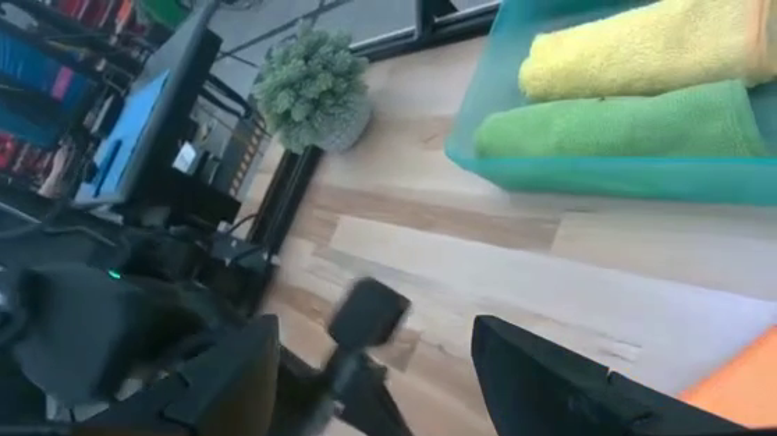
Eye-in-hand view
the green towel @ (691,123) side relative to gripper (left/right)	right
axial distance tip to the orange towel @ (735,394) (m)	0.100
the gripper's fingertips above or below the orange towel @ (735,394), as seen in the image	above
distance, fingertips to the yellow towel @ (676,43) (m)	0.321
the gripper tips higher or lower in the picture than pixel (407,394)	higher
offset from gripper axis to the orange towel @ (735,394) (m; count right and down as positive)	(+0.204, +0.097)
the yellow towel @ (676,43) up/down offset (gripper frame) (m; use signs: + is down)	-0.081
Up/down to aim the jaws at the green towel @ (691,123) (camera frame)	up
